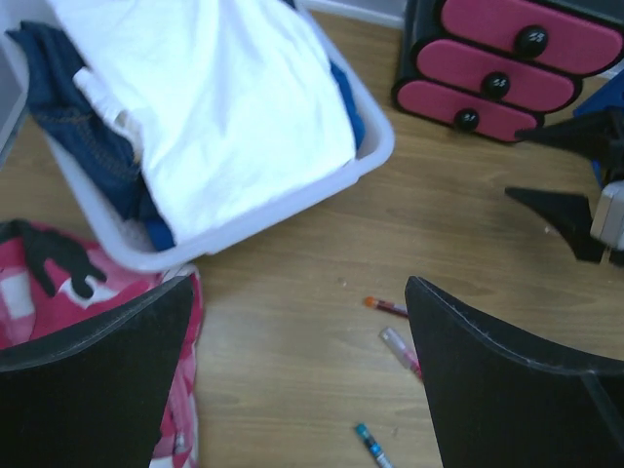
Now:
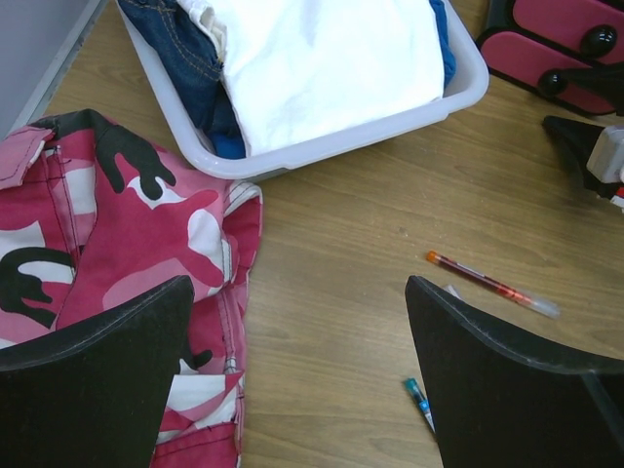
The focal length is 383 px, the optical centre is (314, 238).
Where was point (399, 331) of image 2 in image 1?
[345, 378]
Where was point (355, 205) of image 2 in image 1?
[293, 262]
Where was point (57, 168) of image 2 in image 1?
out of view
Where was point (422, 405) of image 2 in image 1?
[373, 448]
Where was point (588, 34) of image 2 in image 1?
[485, 80]
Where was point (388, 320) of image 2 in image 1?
[334, 370]
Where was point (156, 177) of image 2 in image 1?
[87, 277]
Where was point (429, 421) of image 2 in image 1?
[382, 463]
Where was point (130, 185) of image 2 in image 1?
[62, 288]
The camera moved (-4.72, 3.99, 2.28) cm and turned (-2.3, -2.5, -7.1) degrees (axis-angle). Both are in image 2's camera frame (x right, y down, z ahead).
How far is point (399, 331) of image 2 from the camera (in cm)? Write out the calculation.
Match in image 1: (345, 378)
Lens distortion: small
With the camera's turn undone = (345, 378) rotated by (2.3, 2.5, 7.1) degrees = (345, 365)
Parallax in x = 345 - 399 = -54 px
Pixels from centre = 345 - 314 = 31 px
Depth = (focal length * move right - pixels from centre * move ahead) / parallax = (383 * (-4.72) - 31 * 2.28) / (-54) = (-1807.76 - 70.68) / (-54) = -1878.44 / (-54) = 34.8 cm
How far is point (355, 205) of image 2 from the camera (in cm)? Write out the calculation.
Match in image 1: (293, 262)
Lens distortion: small
With the camera's turn undone = (293, 262) rotated by (2.3, 2.5, 7.1) degrees = (308, 245)
Parallax in x = 308 - 355 = -47 px
Pixels from centre = 308 - 314 = -6 px
Depth = (focal length * move right - pixels from centre * move ahead) / parallax = (383 * (-4.72) - (-6) * 2.28) / (-47) = (-1807.76 - (-13.68)) / (-47) = -1794.08 / (-47) = 38.2 cm
